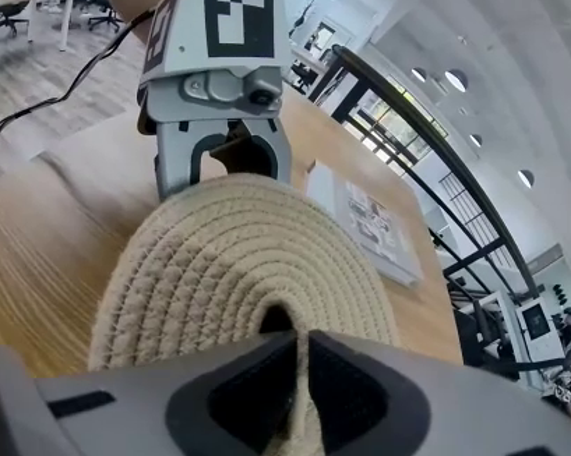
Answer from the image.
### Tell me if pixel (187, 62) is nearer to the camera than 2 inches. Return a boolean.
false

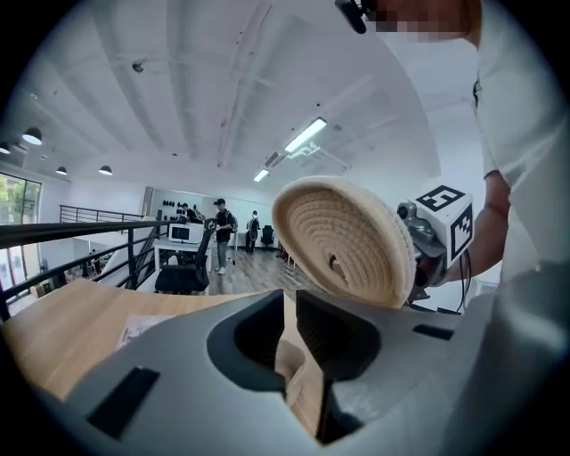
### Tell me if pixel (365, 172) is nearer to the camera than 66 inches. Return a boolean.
false

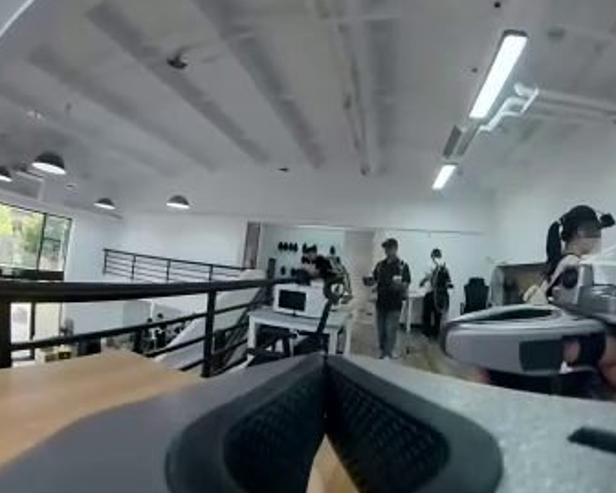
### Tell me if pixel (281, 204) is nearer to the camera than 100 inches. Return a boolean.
false

